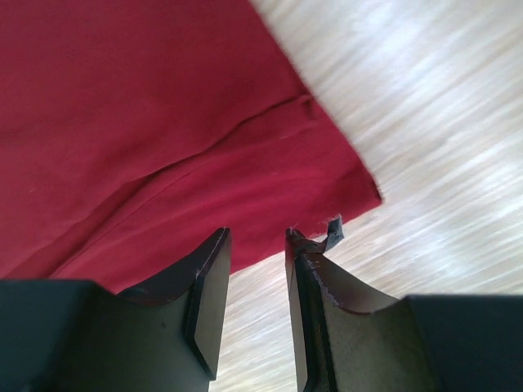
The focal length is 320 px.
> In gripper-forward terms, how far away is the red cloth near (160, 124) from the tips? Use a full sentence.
Projected onto the approach axis, the distance from the fingertips to the red cloth comes to 7.9 centimeters.
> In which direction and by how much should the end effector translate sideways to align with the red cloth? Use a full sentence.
Measured sideways from the fingers, the position of the red cloth is 6.1 centimeters left.
